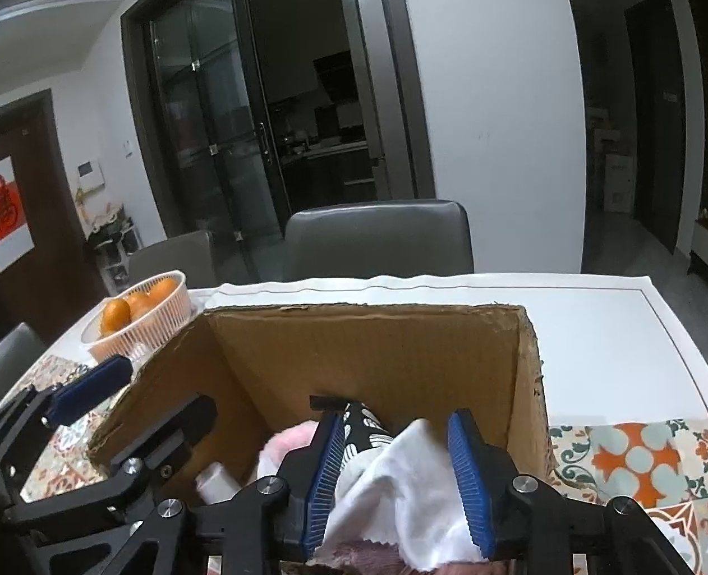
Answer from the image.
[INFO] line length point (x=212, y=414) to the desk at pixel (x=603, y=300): 0.48m
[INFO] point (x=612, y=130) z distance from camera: 2.40m
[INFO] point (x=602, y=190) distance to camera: 2.58m
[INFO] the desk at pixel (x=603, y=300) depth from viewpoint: 0.39m
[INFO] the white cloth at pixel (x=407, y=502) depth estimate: 0.13m
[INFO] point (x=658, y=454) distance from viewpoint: 0.18m
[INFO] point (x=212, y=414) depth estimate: 0.13m
